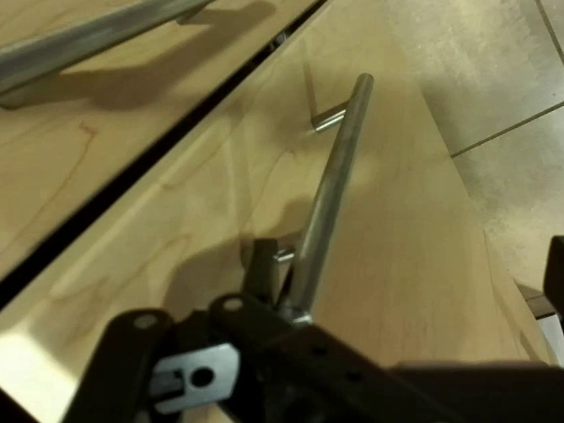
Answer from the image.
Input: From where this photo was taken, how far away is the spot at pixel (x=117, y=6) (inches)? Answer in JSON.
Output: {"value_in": 9.3}
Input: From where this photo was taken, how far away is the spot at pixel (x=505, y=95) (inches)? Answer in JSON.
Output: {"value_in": 29.2}
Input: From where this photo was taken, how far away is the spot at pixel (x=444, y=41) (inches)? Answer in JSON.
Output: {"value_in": 28.5}
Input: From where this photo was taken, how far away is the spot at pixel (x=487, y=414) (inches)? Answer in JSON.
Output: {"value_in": 3.3}
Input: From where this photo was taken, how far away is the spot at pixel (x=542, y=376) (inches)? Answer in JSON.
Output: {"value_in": 3.6}
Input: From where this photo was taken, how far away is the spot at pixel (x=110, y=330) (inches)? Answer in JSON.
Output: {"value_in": 4.2}
